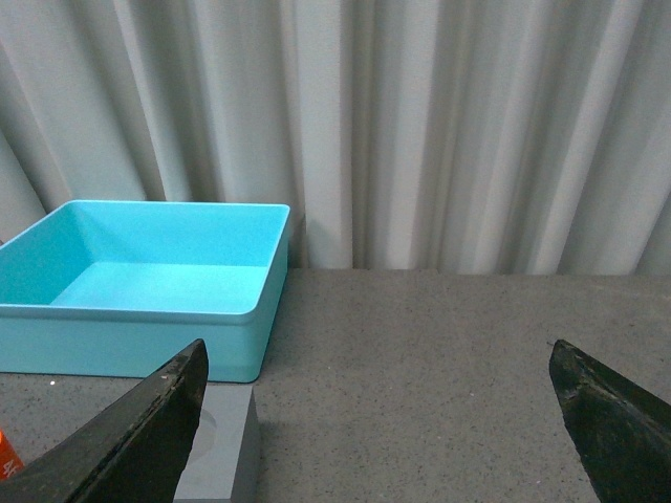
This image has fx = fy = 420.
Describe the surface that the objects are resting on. They rest on a flat, dull grey-brown surface with small specks on it.
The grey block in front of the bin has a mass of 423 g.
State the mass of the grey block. 423 g
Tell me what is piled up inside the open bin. Nothing visible; the bin looks empty.
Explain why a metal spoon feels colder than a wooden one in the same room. Metal conducts heat away from your hand faster than wood does.
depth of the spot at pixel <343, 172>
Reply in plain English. The distance from the camera to the spot at pixel <343, 172> is 55.5 centimeters.
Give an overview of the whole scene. An open, light-blue bin stands on a grey-brown surface in front of pale grey curtains. A grey block is in front of the bin, and part of an orange-red object shows at the left edge. Two dark gripper fingers reach in from the bottom corners.
